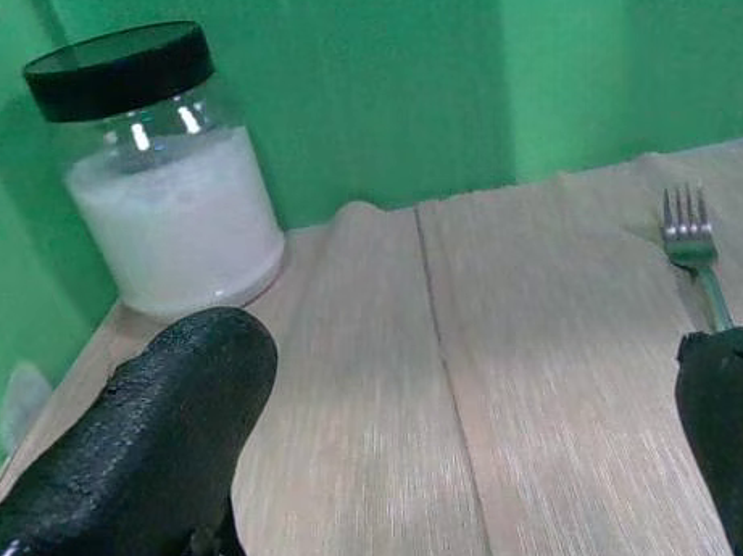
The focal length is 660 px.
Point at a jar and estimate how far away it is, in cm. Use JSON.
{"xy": [160, 170], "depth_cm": 36.5}
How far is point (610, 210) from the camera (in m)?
0.429
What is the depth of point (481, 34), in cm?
42.7
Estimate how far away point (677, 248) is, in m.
0.373
